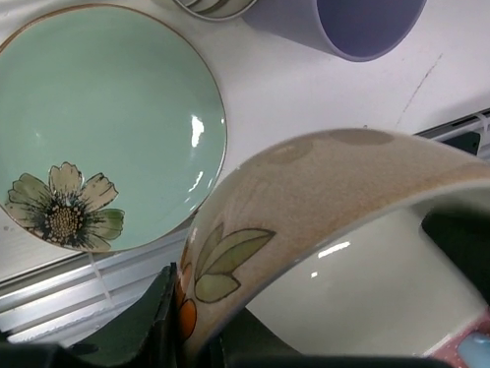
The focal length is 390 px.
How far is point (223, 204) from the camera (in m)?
0.10
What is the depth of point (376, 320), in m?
0.16
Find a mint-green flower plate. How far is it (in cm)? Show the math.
Position in the image: (98, 124)
Edge pixels: (31, 22), (164, 233)
Apparent size = √((164 − 31)² + (233 − 22)²) = 249 px
Actual size ≈ 19.7 cm
Distance = focal length × actual size ÷ apparent size = 390 × 19.7 ÷ 249 = 30.9 cm
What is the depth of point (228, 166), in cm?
38.4
